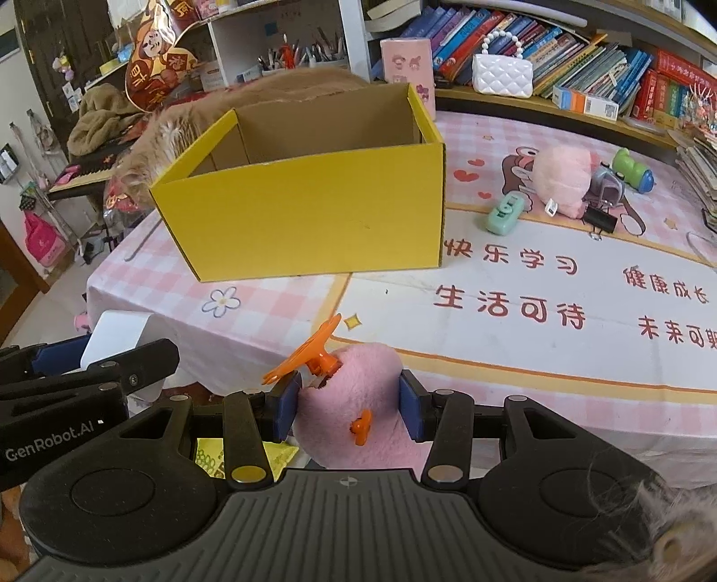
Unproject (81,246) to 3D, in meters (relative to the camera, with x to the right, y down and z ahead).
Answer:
(-1.899, -0.363, 1.831)

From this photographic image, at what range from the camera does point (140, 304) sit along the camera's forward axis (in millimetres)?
323

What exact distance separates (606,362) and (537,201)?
222mm

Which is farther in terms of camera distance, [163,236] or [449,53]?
[449,53]

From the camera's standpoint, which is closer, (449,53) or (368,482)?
(368,482)

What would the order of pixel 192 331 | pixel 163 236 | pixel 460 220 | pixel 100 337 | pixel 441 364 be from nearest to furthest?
pixel 100 337
pixel 441 364
pixel 192 331
pixel 460 220
pixel 163 236

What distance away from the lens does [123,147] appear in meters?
0.74

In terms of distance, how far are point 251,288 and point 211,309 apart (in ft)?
0.14

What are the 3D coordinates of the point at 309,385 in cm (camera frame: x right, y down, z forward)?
(-1.5, 3.5, 13.1)

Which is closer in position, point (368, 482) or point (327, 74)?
point (368, 482)

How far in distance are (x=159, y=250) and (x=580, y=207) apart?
0.52 m

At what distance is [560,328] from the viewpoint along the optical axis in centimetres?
23.1

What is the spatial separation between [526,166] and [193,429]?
1.636 ft

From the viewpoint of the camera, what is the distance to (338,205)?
0.818 ft

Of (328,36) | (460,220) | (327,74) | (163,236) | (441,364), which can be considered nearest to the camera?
(441,364)

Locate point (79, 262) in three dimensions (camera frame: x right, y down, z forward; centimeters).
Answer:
(-191.7, -25.1, 183.5)

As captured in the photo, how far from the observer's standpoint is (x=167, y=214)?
26.1cm

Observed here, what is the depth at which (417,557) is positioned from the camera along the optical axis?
0.04m

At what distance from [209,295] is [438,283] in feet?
0.72

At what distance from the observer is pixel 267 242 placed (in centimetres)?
28.1

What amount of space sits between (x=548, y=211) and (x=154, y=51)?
1000 millimetres

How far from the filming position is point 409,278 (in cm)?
29.0

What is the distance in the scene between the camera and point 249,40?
2.490ft
